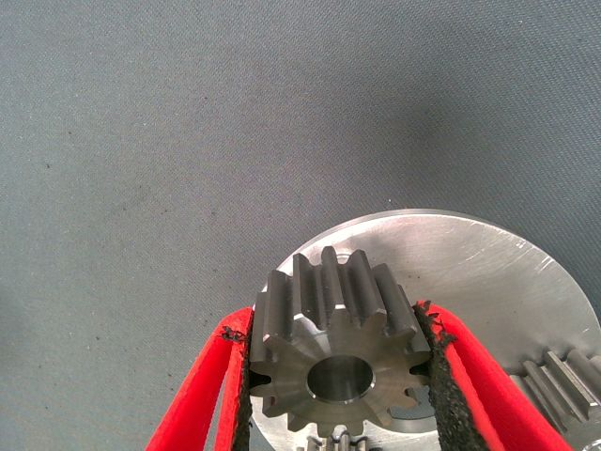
Q: I want to know how far the smaller gear is from the camera. [mm] Leave out the unit.
A: 78
Q: Planning a pinch grasp on the smaller gear: how wide is it in mm? Leave out the unit.
A: 40
